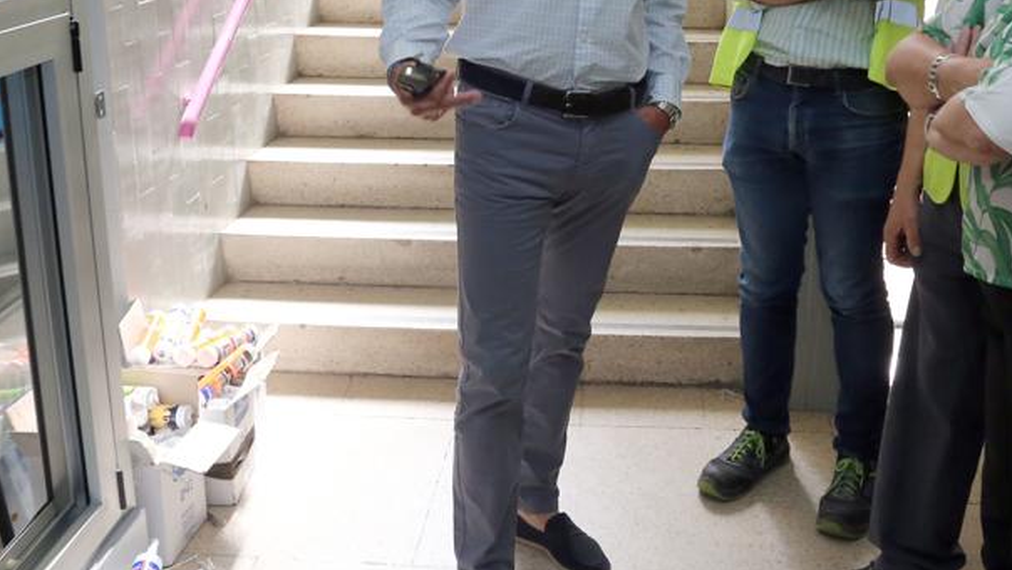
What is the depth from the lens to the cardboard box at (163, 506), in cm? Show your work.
Opposite edges: (146, 440), (175, 560)
Physical span across the view: about 25.2 cm
Span in pixels = sqrt((175 - 146)^2 + (560 - 440)^2) = 123 px
Focal length: about 1240 px
Depth = focal length * physical span / span in pixels = 1240 * 25.2 / 123 = 254.0 cm
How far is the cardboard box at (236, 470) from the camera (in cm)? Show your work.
Opposite edges: (254, 429), (209, 507)
Physical span across the view: about 19.8 cm
Span in pixels = sqrt((254 - 209)^2 + (507 - 429)^2) = 90 px
Depth = focal length * physical span / span in pixels = 1240 * 19.8 / 90 = 272.8 cm
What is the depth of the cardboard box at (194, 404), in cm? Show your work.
Opposite edges: (122, 372), (271, 372)
Physical span across the view: about 31.9 cm
Span in pixels = 271 - 122 = 149 px
Depth = focal length * physical span / span in pixels = 1240 * 31.9 / 149 = 265.5 cm
